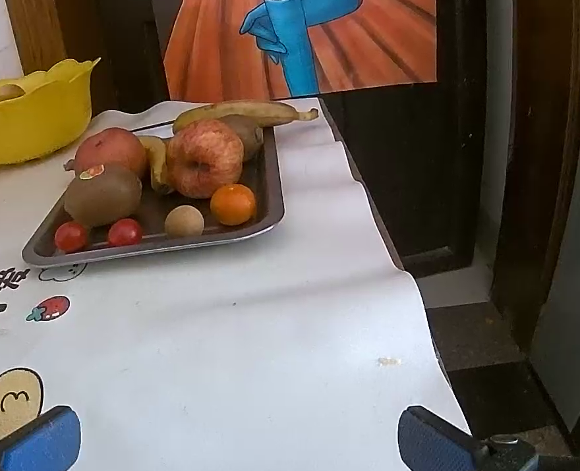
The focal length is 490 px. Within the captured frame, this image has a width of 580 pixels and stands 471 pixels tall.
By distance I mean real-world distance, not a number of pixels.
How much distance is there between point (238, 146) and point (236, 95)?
24.75 inches

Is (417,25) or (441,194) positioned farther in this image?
(441,194)

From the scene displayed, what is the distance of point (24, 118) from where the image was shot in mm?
519

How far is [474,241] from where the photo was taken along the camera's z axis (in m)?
1.331

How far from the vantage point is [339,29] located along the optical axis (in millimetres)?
967

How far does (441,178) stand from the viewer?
1.212 metres

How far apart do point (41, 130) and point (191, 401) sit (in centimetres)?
46.1

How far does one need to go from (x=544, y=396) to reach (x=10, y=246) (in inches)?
40.43

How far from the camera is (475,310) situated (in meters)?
1.216

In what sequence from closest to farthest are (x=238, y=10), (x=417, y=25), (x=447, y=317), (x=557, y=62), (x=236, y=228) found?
(x=236, y=228)
(x=557, y=62)
(x=238, y=10)
(x=417, y=25)
(x=447, y=317)

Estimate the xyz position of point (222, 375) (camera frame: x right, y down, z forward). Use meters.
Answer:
(-0.034, 0.071, 0.242)

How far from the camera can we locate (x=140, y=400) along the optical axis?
0.229m

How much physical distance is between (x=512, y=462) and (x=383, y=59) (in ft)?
3.448

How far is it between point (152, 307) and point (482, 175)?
3.722ft

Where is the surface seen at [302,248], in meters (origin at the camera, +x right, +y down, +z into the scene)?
(0.009, 0.009, 0.340)

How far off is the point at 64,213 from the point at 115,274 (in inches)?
4.83

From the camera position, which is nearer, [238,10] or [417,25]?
[238,10]

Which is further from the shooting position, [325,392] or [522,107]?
[522,107]

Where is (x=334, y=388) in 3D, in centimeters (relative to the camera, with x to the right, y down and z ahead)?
(2.2, 7.3, 23.0)

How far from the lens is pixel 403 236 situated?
1.276m

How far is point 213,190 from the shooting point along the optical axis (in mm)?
396

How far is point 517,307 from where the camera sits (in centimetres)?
109.1

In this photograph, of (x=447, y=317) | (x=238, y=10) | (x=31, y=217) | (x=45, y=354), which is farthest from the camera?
(x=447, y=317)
